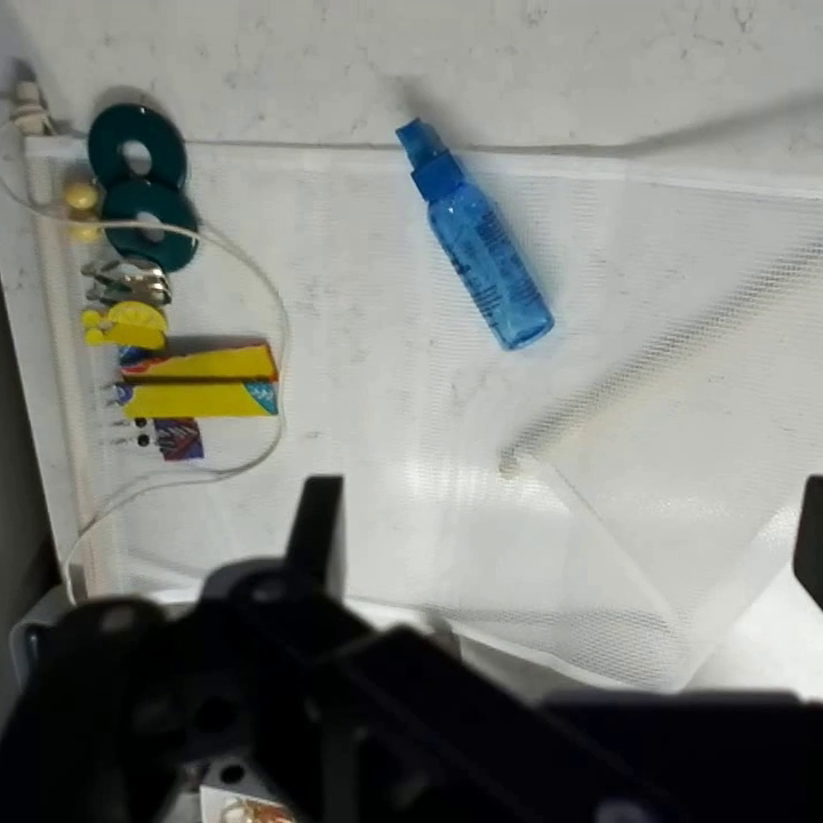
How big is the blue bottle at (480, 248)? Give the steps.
Real size ≈ 12.5 cm
Edge pixels: (408, 123), (534, 341)
Size in the image = sqrt((534 - 408)^2 + (341 - 123)^2) = 252 px
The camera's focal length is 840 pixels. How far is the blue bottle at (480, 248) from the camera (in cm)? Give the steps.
Depth = focal length * real size / size in the image = 840 * 12.5 / 252 = 41.7 cm
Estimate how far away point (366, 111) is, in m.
0.427
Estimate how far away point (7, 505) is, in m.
0.583
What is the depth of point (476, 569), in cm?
53.1
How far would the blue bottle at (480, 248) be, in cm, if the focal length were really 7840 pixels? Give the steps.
Depth = focal length * real size / size in the image = 7840 * 12.5 / 252 = 388.9 cm
